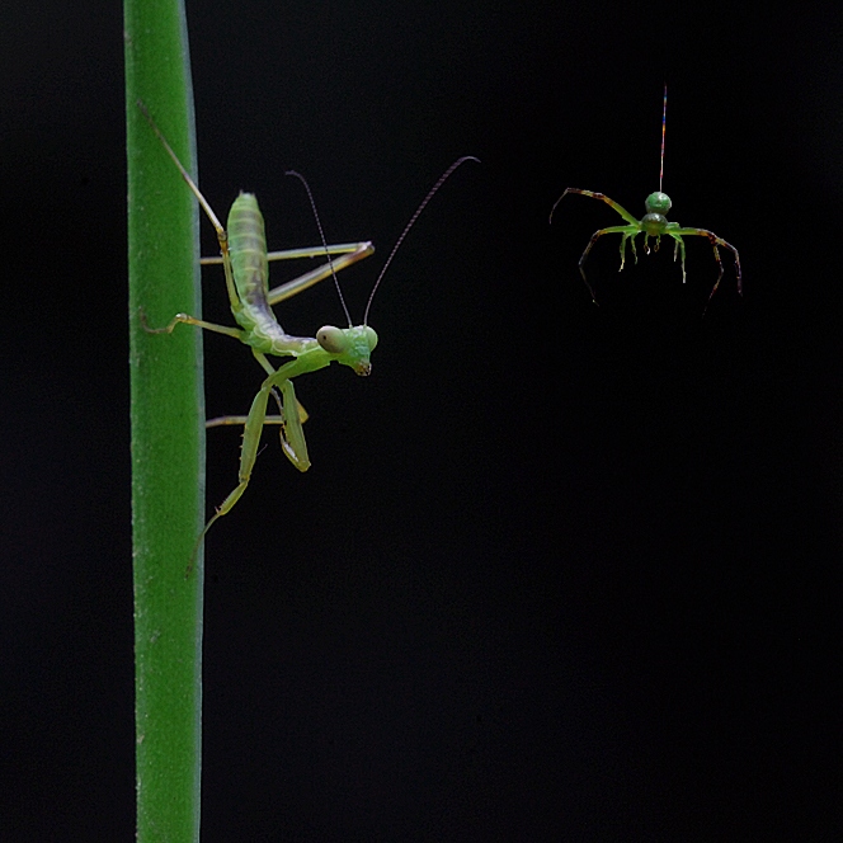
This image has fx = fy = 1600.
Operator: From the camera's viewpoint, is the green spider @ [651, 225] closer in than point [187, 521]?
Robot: nope
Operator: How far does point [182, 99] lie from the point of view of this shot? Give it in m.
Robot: 0.084
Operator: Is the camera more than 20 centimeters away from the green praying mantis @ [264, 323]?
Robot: nope
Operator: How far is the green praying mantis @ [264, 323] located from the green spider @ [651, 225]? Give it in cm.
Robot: 3.2
